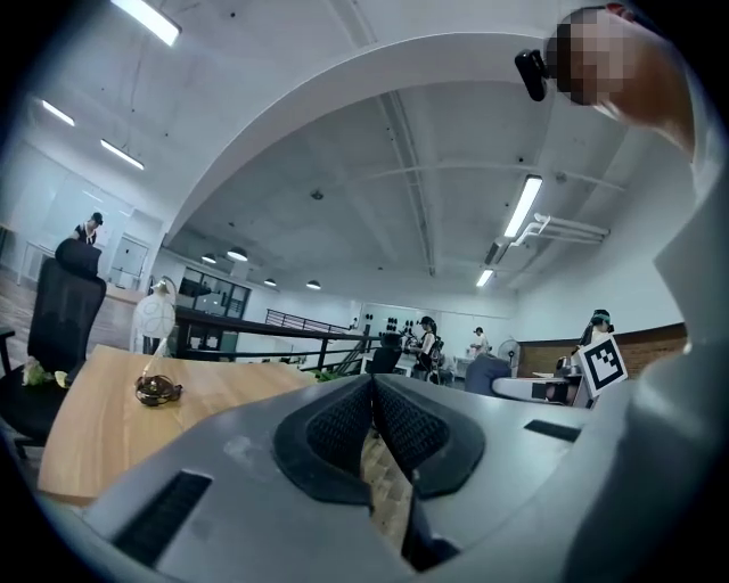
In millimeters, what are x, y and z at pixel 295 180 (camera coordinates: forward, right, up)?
(2761, -1330, 2077)

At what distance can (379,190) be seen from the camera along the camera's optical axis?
109.04 inches

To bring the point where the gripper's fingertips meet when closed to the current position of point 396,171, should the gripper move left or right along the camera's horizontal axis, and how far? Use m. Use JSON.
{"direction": "right", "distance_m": 0.344}

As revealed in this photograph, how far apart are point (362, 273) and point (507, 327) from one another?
543.5cm

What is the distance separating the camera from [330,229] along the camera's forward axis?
4.295 metres

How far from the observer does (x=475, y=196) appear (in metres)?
2.308

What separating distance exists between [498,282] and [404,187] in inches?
180.01

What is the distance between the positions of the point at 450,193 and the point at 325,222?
2.868 meters

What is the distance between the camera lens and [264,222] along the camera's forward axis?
4257mm

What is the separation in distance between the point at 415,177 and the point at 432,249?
7.209 ft

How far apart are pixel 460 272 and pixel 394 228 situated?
2.981 meters

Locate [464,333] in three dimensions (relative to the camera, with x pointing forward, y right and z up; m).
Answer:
(5.162, 3.206, -1.379)

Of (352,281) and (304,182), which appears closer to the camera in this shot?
(304,182)

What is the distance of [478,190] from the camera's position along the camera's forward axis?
2.173 meters

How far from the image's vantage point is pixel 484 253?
378.2 cm

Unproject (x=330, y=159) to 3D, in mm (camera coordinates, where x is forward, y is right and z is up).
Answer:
(2277, -560, 2054)

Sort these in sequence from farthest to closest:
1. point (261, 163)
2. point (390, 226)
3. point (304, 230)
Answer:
point (304, 230) → point (390, 226) → point (261, 163)

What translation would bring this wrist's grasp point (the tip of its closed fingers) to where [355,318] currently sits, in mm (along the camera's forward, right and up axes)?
(6397, -422, -978)

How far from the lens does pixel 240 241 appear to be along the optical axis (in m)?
5.480

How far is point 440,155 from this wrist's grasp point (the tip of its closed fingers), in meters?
2.682

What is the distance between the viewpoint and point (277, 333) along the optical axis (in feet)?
4.137

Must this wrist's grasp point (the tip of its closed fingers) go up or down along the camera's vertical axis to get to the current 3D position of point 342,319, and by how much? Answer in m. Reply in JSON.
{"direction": "down", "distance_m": 1.049}

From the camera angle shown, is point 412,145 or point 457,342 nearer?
point 412,145

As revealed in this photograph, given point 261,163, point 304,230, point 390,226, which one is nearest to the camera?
point 261,163

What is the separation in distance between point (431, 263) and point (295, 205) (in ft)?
12.882

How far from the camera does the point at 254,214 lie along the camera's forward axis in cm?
391.5

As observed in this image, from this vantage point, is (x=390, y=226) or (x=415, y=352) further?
(x=390, y=226)
